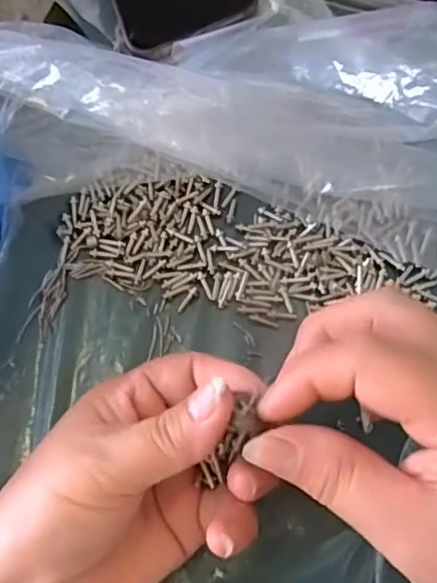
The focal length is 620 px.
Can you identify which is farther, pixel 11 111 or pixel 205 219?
pixel 205 219

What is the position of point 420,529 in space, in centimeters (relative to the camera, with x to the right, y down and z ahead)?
(6.2, 7.3, 20.5)

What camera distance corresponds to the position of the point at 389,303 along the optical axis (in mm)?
232

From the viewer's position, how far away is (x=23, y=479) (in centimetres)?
23.8

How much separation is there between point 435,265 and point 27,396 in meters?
0.213

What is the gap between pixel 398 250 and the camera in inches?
12.87

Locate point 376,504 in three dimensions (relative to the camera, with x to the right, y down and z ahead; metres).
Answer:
(0.050, 0.068, 0.210)

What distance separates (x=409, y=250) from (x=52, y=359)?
7.44 inches

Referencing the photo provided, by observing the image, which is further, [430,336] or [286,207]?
[286,207]

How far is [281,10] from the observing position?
13.32 inches

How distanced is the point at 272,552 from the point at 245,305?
112 mm

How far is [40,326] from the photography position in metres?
0.308

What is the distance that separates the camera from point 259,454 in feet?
0.723

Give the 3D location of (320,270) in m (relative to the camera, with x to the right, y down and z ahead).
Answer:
(0.051, -0.011, 0.319)

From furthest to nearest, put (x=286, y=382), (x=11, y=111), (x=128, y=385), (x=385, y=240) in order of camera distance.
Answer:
(x=385, y=240)
(x=11, y=111)
(x=128, y=385)
(x=286, y=382)

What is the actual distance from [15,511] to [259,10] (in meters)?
0.277

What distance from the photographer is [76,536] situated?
224mm

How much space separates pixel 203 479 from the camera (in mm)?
264

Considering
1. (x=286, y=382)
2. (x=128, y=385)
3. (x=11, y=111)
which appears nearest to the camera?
(x=286, y=382)

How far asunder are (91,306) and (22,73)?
0.117 m

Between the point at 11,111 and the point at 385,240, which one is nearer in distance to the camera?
the point at 11,111

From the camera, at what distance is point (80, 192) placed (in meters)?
0.329

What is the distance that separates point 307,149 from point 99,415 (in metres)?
0.148
